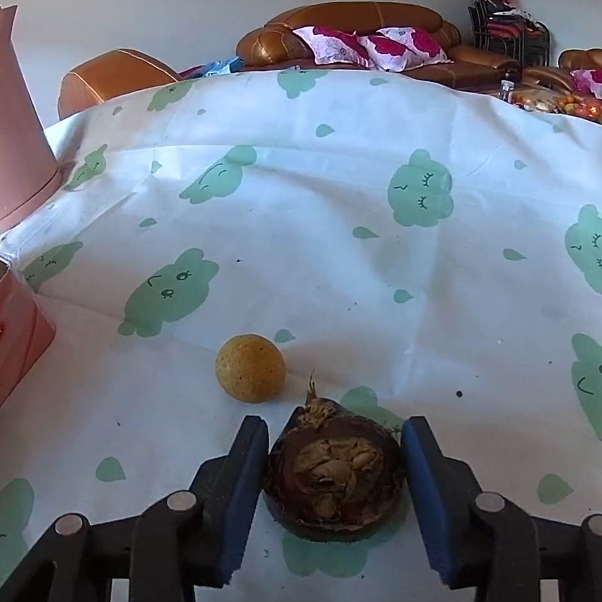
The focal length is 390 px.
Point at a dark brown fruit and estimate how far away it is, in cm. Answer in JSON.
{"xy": [335, 469], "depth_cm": 10.0}
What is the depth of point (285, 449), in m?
0.11
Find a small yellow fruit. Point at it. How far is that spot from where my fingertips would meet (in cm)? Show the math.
Where the fingertips would meet: at (335, 433), depth ≈ 12.9 cm
Small yellow fruit: at (248, 365), depth ≈ 13.6 cm
Forward = object depth - fingertip depth = 13.6 - 12.9 = 0.7 cm
Right of the fingertips ≈ -3.1 cm
Down from the fingertips ≈ -2.2 cm
Total distance = √(forward² + right² + down²) = √(0.7² + (-3.1)² + (-2.2)²) = 3.9 cm
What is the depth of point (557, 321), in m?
0.17
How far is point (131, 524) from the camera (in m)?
0.07
